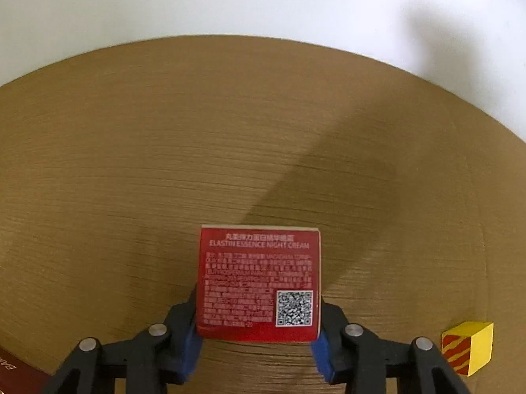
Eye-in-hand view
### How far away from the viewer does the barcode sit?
Roughly 3.2 in from the viewpoint.

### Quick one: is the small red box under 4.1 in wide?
Yes.

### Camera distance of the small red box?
The small red box sits about 3.3 in away.

